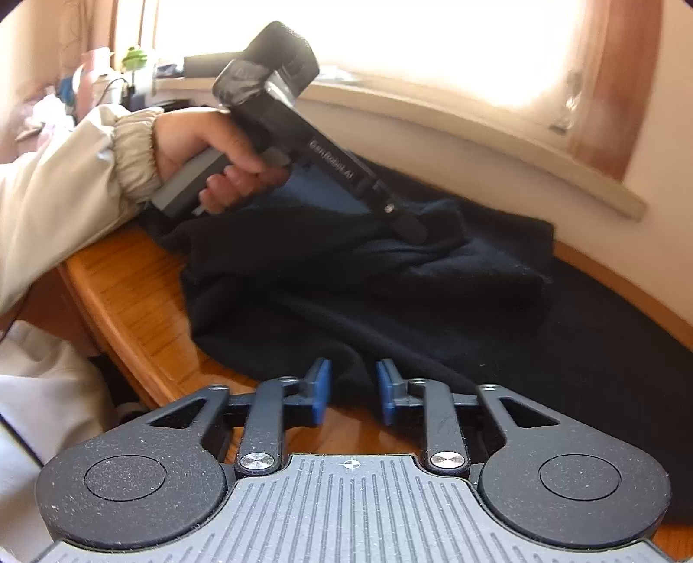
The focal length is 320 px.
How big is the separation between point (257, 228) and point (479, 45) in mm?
481

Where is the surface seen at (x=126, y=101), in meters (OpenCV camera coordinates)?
(-0.456, -0.397, 0.442)

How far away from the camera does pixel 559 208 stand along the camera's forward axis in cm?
35.1

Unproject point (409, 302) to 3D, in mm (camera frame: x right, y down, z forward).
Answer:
(37, 3, 204)

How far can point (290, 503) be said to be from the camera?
4.5cm

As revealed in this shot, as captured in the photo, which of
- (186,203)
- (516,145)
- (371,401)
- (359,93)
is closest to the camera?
(371,401)

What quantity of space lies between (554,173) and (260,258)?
0.344 m

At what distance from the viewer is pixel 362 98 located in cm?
38.3

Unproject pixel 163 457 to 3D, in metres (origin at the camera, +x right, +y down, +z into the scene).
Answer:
(-0.038, 0.033, 0.052)

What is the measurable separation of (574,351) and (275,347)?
213 millimetres

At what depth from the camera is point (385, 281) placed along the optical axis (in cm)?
20.6

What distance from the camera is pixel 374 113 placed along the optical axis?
42.4 cm

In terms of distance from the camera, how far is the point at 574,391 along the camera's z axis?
0.171 metres

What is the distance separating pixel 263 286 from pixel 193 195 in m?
0.096

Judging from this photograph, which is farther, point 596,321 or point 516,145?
point 516,145

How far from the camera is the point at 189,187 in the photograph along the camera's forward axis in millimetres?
210

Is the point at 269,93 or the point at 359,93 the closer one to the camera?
the point at 269,93

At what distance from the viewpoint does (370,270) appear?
0.676 feet

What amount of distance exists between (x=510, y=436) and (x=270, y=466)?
52 mm

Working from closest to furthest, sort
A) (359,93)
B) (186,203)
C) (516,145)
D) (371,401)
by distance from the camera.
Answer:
(371,401)
(186,203)
(516,145)
(359,93)

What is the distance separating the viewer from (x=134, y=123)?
0.199 metres

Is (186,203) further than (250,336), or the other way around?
(186,203)

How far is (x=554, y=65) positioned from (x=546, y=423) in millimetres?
522
